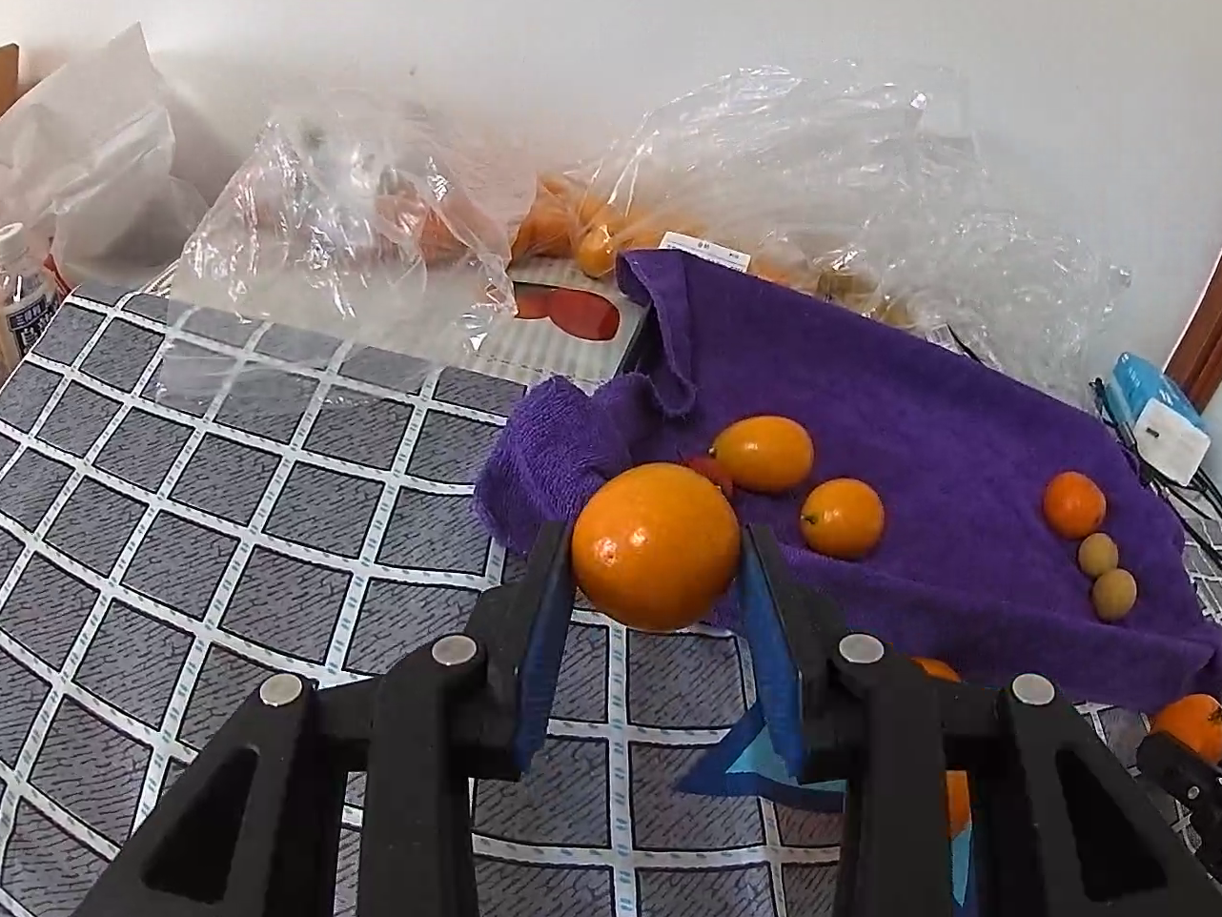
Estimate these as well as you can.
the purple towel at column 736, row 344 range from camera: 324 mm
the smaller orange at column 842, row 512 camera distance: 205 mm
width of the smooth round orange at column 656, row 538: 30 mm
